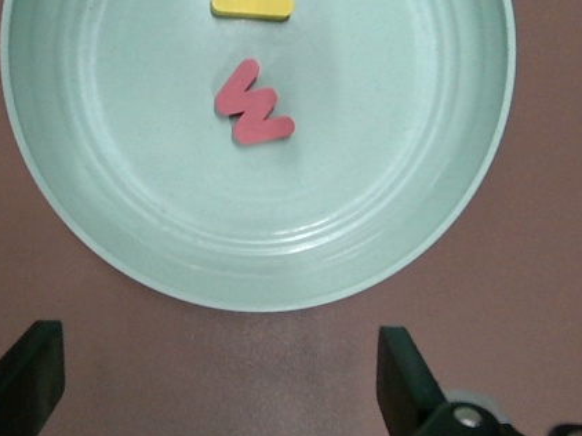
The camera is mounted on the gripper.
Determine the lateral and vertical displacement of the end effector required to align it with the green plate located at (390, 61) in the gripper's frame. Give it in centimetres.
6.9 cm to the right, 9.4 cm up
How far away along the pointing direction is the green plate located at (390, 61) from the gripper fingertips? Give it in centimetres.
7.5 cm
